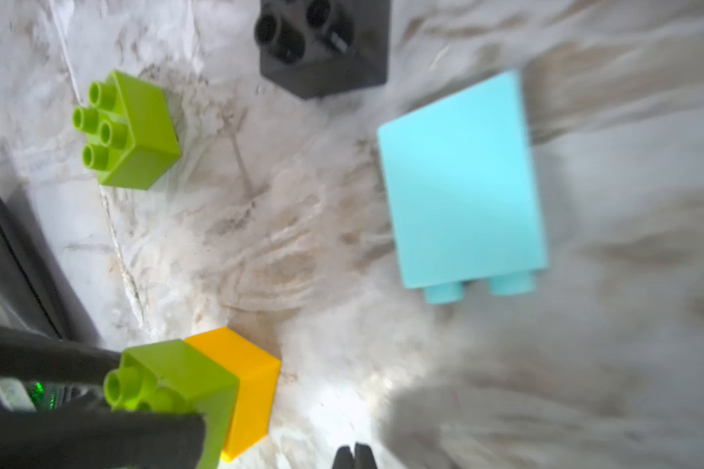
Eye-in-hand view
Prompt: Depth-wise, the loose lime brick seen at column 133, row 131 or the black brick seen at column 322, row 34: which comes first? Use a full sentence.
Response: Of the black brick seen at column 322, row 34 and the loose lime brick seen at column 133, row 131, the one nearer the lens is the black brick.

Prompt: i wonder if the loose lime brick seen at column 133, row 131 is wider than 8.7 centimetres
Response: No.

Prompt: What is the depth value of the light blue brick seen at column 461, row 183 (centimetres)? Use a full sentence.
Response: From the lens, the light blue brick seen at column 461, row 183 is about 7.4 centimetres away.

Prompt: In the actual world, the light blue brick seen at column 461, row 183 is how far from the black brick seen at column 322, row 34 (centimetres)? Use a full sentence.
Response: As the crow flies, the light blue brick seen at column 461, row 183 to the black brick seen at column 322, row 34 is 4.7 centimetres.

